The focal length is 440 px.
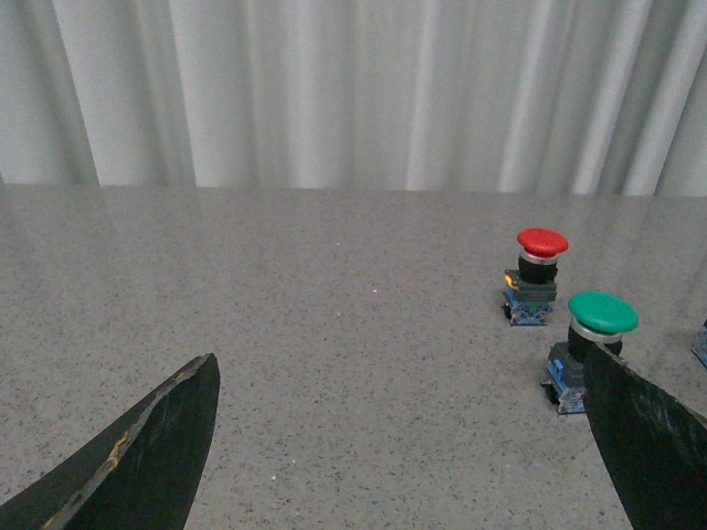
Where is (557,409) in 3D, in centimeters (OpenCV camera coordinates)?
(13.6, 9.2, 29.2)

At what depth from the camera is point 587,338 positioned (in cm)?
26.5

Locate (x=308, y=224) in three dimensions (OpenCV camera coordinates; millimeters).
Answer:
(-56, -59, 556)

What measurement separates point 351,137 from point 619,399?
613mm

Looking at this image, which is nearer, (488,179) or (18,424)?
(18,424)

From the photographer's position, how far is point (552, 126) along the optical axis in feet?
2.089

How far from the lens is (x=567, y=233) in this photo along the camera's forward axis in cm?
54.1

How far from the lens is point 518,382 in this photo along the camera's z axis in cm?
31.4

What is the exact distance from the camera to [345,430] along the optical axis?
0.276 m

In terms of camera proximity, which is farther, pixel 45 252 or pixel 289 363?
pixel 45 252

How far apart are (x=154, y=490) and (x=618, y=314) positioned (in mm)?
268

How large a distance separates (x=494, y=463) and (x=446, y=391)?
0.060m

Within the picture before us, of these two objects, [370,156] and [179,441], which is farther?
[370,156]

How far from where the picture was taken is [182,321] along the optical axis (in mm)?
373

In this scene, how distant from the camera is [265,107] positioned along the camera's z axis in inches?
25.17

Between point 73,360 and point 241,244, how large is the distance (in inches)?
8.55

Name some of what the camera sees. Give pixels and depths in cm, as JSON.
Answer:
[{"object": "red button", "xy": [534, 274], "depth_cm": 35.2}, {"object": "green button", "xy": [597, 332], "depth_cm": 26.0}]

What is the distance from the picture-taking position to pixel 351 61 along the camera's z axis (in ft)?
1.987
